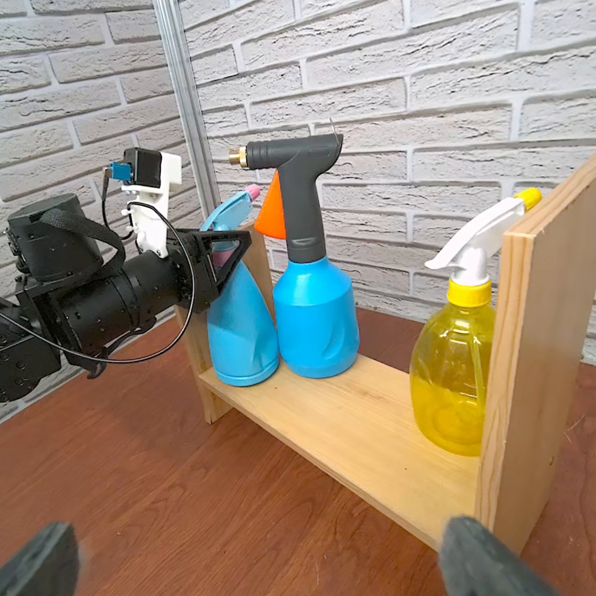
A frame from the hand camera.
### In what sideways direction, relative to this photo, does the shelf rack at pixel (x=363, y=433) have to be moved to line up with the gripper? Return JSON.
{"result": "left"}

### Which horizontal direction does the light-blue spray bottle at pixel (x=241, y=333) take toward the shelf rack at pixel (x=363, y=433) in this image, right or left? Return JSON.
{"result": "right"}

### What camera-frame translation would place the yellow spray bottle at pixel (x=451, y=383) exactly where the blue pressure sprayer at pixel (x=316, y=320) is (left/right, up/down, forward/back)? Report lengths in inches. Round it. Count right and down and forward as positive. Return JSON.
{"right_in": -4, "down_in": -2, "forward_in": 4}

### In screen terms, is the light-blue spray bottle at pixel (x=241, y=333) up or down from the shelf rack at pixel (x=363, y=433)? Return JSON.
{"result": "up"}

